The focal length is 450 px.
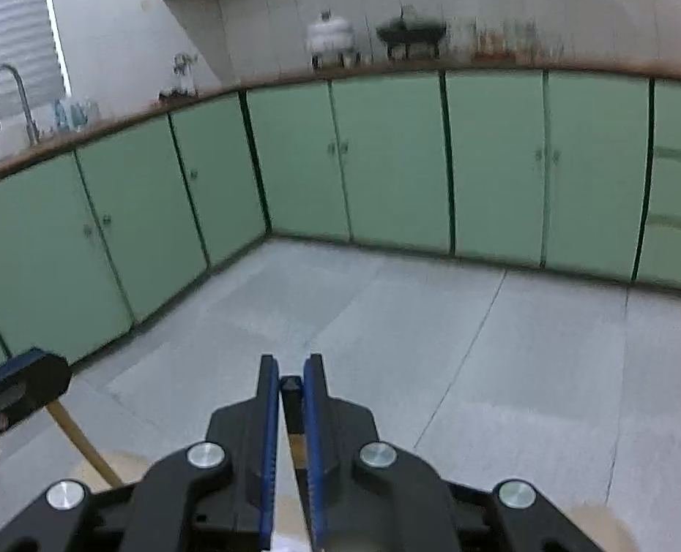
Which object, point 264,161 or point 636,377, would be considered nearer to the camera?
point 636,377

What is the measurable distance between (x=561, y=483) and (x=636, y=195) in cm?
94.7

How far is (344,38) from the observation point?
175.6 centimetres

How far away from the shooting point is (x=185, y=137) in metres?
1.657

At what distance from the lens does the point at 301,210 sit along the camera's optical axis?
2047mm

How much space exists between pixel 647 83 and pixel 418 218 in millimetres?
1020

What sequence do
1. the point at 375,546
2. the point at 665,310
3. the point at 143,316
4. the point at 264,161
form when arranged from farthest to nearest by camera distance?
the point at 264,161 > the point at 143,316 > the point at 665,310 > the point at 375,546

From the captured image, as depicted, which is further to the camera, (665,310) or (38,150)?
(665,310)

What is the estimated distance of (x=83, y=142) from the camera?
1.259 meters

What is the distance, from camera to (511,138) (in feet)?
4.570

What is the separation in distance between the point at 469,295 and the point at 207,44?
1970 mm

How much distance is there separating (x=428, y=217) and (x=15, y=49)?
1897 millimetres

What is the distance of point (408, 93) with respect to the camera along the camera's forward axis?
4.935ft

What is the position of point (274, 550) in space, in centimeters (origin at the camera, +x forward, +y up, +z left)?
(22.6, -16.2, 3.4)

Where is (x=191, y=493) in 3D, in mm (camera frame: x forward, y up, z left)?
(66, -37, 24)

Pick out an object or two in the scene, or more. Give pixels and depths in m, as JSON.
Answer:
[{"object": "beige table", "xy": [607, 531], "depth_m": 0.298}]

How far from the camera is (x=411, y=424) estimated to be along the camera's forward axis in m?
1.087

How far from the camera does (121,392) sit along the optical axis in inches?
50.91
